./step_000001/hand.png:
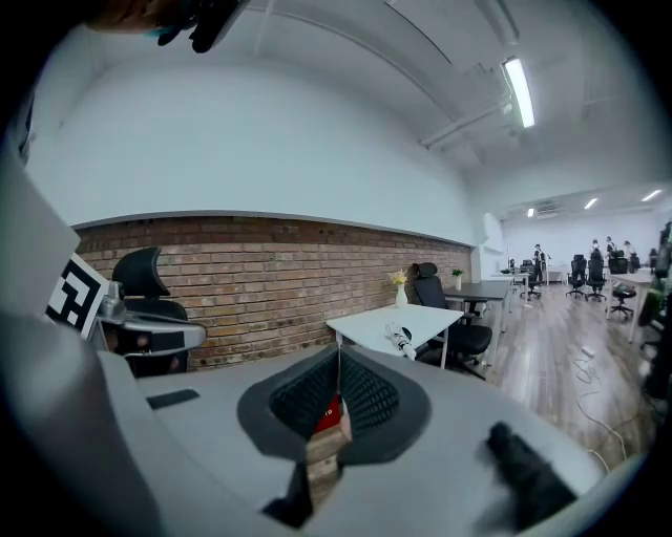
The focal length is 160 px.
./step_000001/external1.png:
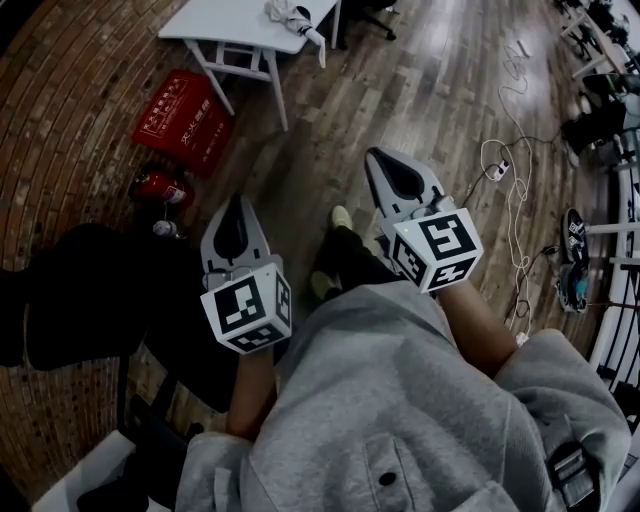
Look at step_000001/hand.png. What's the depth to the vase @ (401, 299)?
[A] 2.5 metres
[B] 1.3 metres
B
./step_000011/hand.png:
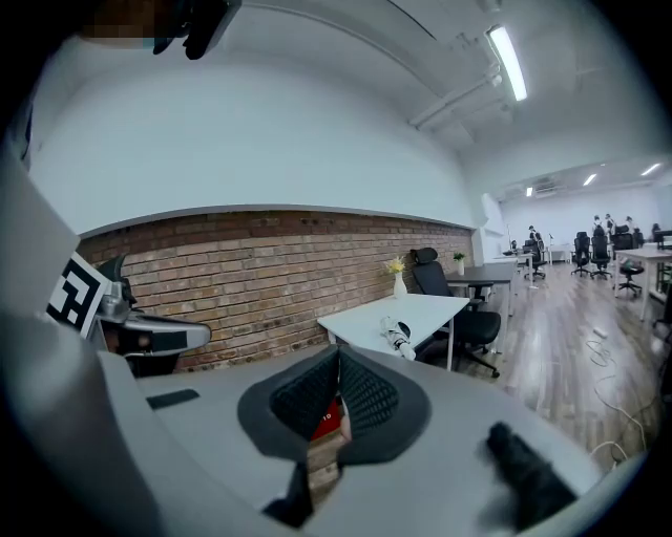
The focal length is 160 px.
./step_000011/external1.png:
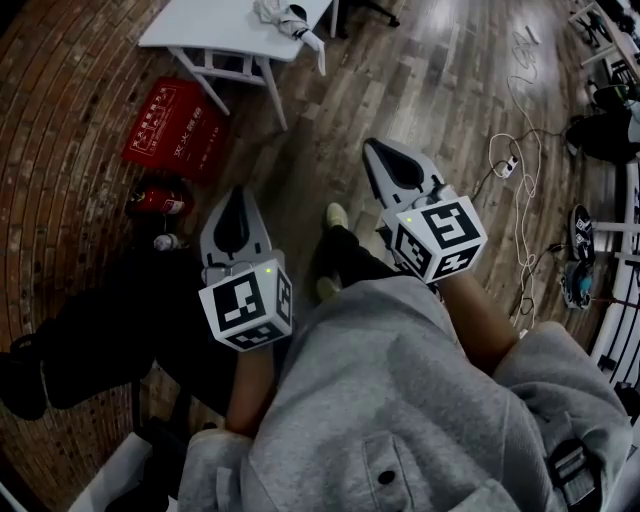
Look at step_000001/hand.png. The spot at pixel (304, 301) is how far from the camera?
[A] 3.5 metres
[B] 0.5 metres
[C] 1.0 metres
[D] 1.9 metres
C
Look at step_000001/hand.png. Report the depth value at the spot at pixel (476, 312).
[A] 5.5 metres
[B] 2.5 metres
B
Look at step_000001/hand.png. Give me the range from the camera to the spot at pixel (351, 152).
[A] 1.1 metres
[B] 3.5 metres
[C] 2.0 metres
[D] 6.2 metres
A
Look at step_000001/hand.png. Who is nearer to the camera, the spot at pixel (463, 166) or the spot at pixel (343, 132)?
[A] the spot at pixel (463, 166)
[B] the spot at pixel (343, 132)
B
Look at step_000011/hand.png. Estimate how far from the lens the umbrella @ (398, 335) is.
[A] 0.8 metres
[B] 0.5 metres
B
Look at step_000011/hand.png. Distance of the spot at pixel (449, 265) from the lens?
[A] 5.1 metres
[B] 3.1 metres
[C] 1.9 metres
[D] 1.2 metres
C
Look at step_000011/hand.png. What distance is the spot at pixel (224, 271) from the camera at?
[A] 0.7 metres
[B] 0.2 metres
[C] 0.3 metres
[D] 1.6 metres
A
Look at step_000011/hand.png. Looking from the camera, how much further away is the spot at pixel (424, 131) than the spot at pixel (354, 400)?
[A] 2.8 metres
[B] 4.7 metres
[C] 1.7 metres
C
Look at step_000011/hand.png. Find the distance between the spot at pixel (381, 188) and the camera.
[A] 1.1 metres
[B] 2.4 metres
A
